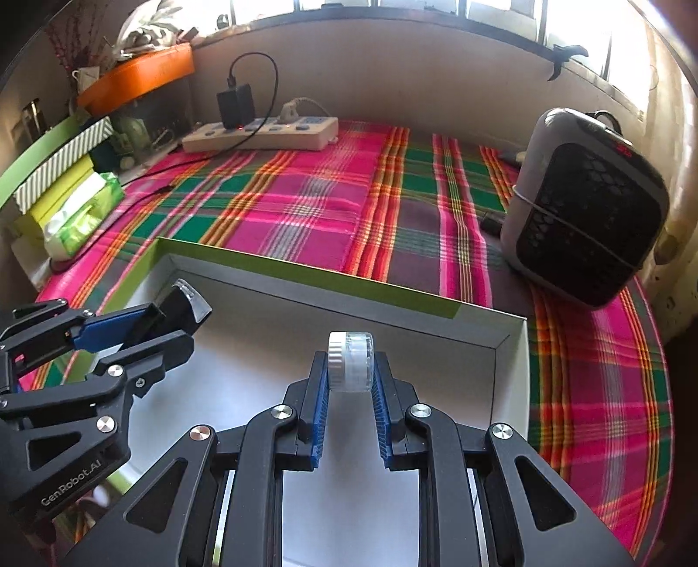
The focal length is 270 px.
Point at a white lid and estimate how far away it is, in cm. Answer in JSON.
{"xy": [351, 362], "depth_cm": 10.4}
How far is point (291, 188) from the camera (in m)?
0.248
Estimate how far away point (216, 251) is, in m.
0.149
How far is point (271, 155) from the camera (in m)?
0.300
